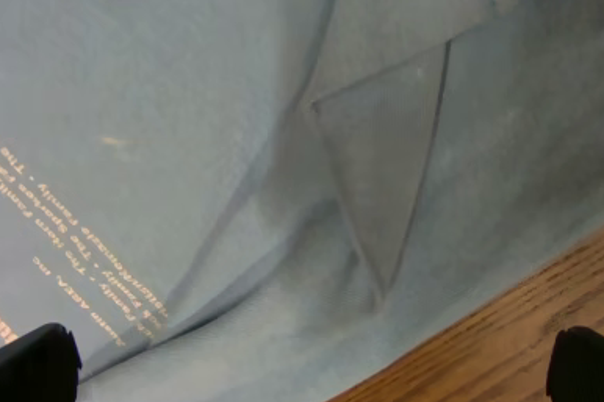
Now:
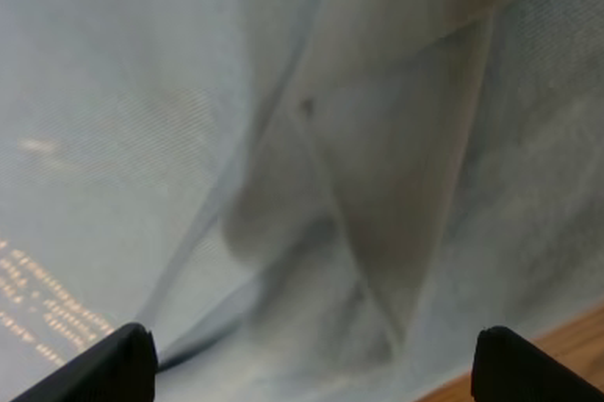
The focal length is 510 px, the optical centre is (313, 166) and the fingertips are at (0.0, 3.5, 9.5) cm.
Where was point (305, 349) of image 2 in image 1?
[313, 307]
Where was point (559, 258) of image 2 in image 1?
[504, 231]
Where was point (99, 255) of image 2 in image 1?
[151, 231]
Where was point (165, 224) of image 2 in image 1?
[206, 205]
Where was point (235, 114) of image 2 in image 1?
[263, 117]
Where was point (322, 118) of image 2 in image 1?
[327, 117]
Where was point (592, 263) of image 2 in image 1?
[527, 234]
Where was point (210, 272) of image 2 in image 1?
[239, 244]
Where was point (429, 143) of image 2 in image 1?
[405, 139]
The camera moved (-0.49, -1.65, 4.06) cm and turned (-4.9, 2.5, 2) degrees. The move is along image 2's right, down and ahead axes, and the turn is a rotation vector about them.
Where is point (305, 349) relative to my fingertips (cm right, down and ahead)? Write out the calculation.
Same point in image 1: (313, 307)
Lens distortion: small
Corrected for the turn = (313, 307) rotated by (4.9, -2.5, -2) degrees = (295, 261)
Disparity in y = 261 - 349 = -88 px
Pixels from centre = 261 - 166 = 95 px
Depth = (focal length · move down - pixels from centre · move ahead) / disparity = (510 · (-1.65) - 95 · 4.06) / (-88) = (-841.5 - 385.7) / (-88) = -1227.2 / (-88) = 13.9 cm
Right of the camera = (x - centre x) · depth / focal length = (305 - 313) · 13.9 / 510 = -0.2 cm
Down from the camera = (y - centre y) · depth / focal length = (349 - 166) · 13.9 / 510 = 5.0 cm
Offset = (right, down, depth) - fingertips = (-0.2, 5.0, 13.9) - (0.0, 3.5, 9.5) = (-0.2, 1.5, 4.4) cm
Would closing now pinch that exact spot? no
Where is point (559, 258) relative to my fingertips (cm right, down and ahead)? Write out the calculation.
Same point in image 1: (504, 231)
Lens distortion: small
Corrected for the turn = (504, 231) rotated by (4.9, -2.5, -2) degrees = (479, 180)
Disparity in x = 479 - 559 = -80 px
Pixels from centre = 479 - 313 = 166 px
Depth = (focal length · move right - pixels from centre · move ahead) / disparity = (510 · (-0.49) - 166 · 4.06) / (-80) = (-249.9 - 673.96) / (-80) = -923.86 / (-80) = 11.5 cm
Right of the camera = (x - centre x) · depth / focal length = (559 - 313) · 11.5 / 510 = 5.5 cm
Down from the camera = (y - centre y) · depth / focal length = (258 - 166) · 11.5 / 510 = 2.1 cm
Offset = (right, down, depth) - fingertips = (5.5, 2.1, 11.5) - (0.0, 3.5, 9.5) = (5.5, -1.4, 2.0) cm
Would closing now pinch that exact spot? no
